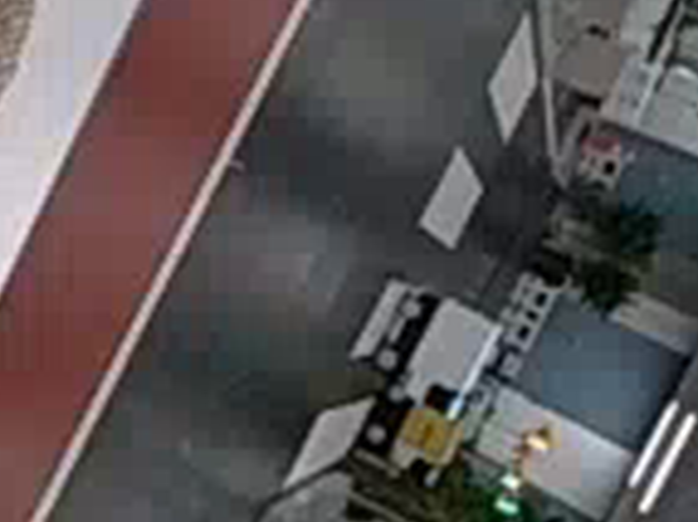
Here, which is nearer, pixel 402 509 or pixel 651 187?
pixel 402 509

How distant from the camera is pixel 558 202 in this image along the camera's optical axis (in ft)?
46.090

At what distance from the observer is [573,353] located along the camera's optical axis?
1479.6cm

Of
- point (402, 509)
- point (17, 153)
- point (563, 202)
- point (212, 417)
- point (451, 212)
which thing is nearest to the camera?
point (17, 153)

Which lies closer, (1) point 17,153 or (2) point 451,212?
(1) point 17,153

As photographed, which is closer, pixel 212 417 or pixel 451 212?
pixel 212 417

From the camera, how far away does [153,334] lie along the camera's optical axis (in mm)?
3320

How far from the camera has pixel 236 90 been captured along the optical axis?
2.976 metres

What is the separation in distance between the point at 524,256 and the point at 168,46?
10896 millimetres

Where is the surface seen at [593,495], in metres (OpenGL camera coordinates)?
(3.044, -2.974, -14.540)

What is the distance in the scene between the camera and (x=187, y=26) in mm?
2481

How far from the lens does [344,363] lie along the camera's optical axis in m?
6.677

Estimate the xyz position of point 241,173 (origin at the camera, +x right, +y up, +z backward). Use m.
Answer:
(-0.348, 0.280, -3.342)

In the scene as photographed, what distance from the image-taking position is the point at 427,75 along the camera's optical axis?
16.620ft

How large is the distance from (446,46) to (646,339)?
10260 mm

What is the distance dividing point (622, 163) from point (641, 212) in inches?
26.98

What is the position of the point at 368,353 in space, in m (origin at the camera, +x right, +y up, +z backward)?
(0.100, -0.617, -7.382)

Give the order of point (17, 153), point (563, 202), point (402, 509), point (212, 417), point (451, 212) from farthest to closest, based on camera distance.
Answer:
point (563, 202) → point (402, 509) → point (451, 212) → point (212, 417) → point (17, 153)

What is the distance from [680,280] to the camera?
14533 mm

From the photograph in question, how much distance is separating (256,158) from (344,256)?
6.261 feet

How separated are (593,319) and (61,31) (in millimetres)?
14655

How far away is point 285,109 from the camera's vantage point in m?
3.449

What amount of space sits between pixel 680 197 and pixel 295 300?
35.297 feet
